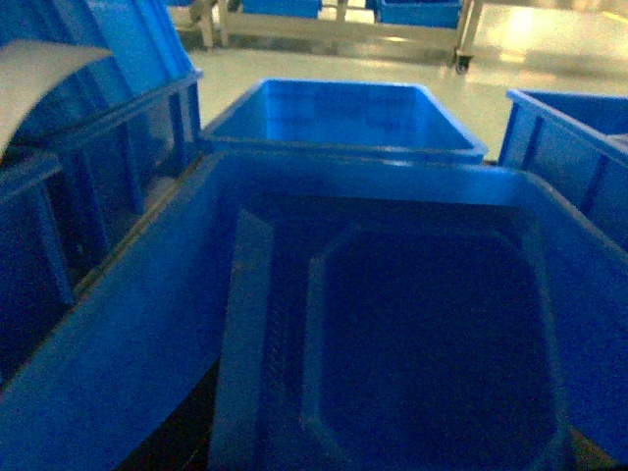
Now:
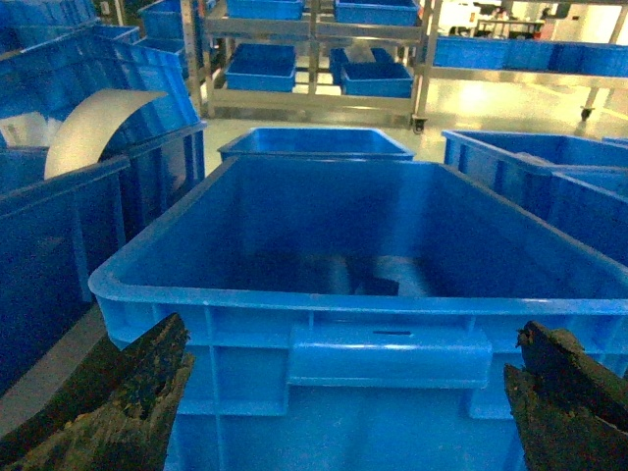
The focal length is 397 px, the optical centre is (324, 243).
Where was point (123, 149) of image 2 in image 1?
[57, 134]
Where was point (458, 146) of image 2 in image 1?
[531, 117]
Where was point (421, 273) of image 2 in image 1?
hidden
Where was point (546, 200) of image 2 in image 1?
out of view
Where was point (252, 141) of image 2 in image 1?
[259, 99]
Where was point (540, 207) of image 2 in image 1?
out of view
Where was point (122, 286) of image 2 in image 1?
out of view
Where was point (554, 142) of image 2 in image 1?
out of view
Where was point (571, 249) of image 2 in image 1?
out of view
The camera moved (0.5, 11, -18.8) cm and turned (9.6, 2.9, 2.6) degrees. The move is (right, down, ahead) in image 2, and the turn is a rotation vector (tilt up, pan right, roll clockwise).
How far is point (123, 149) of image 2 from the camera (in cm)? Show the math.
Match in image 1: (57, 134)
Lens distortion: small
Corrected for the turn = (57, 134) rotated by (-9.6, -2.9, -2.6) degrees = (32, 213)
Parallax in x = 32 − 123 = -91 px
Pixels from centre = 32 − 324 = -292 px
Depth = (focal length × move right − pixels from centre × move ahead) / parallax = (397 × 0.5 − (-292) × (-18.8)) / (-91) = (198.5 − 5489.6) / (-91) = -5291.1 / (-91) = 58.1 cm
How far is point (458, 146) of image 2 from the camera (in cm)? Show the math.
Match in image 1: (531, 117)
Lens distortion: small
Corrected for the turn = (531, 117) rotated by (-9.6, -2.9, -2.6) degrees = (495, 181)
Parallax in x = 495 − 458 = 37 px
Pixels from centre = 495 − 324 = 171 px
Depth = (focal length × move right − pixels from centre × move ahead) / parallax = (397 × 0.5 − 171 × (-18.8)) / 37 = (198.5 − (-3214.8)) / 37 = 3413.3 / 37 = 92.3 cm
